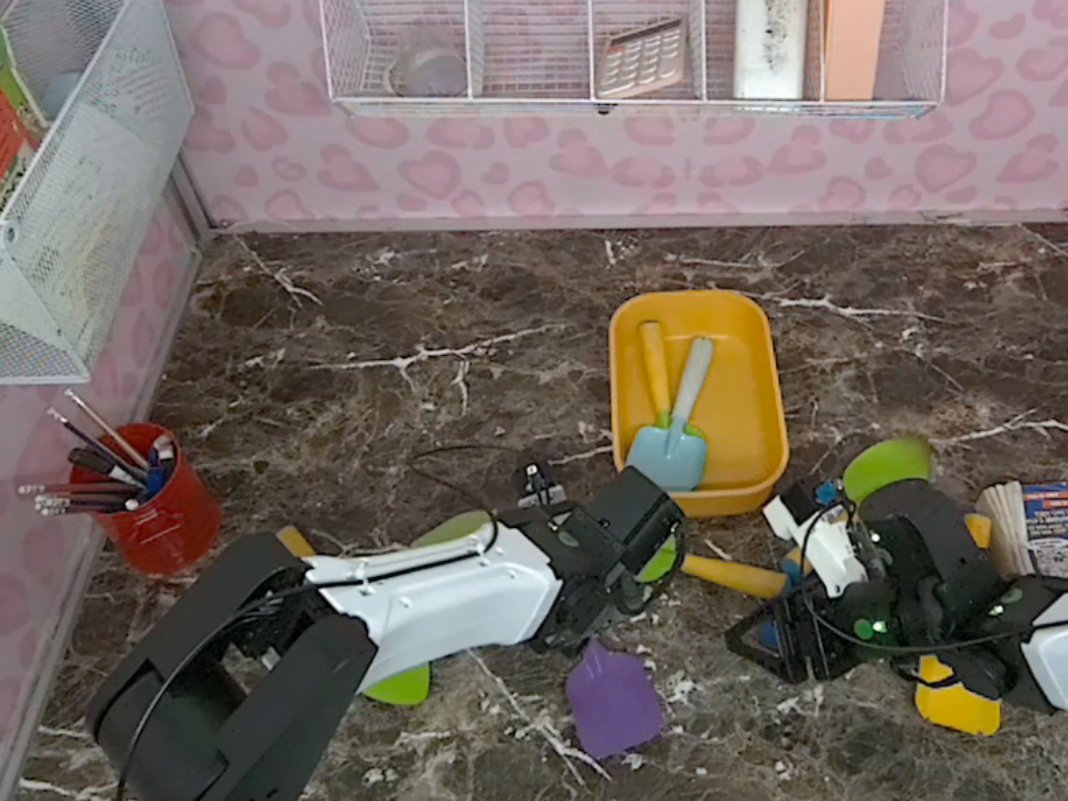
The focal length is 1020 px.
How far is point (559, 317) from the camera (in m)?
1.152
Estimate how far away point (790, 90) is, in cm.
96.2
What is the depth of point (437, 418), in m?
1.060
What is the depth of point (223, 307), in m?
1.166
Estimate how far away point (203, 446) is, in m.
1.042
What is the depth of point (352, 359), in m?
1.113
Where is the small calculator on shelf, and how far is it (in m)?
(645, 60), 0.960 m
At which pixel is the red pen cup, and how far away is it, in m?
(161, 512), 0.883 m
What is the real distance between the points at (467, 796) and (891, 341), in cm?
62.5
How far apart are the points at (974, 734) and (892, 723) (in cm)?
6.6
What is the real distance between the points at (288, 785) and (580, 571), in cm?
22.2
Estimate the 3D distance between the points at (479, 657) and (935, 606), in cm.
40.9
